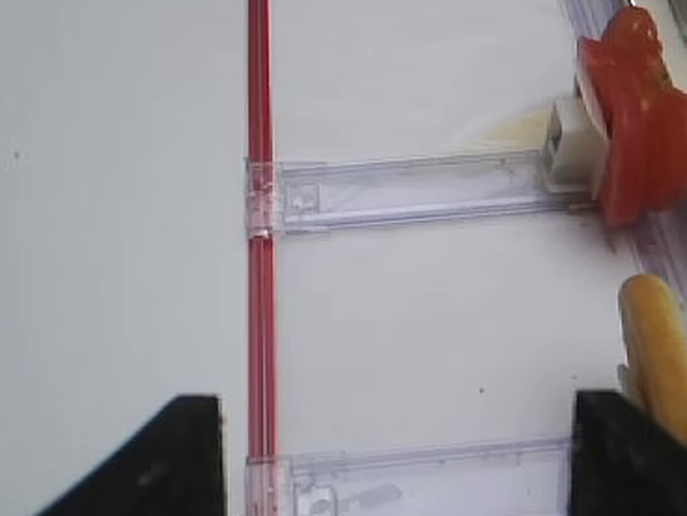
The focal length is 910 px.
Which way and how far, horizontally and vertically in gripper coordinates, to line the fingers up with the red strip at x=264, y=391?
Left: 4.9 centimetres; down: 11.3 centimetres.

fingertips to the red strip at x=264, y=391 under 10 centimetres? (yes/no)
No.

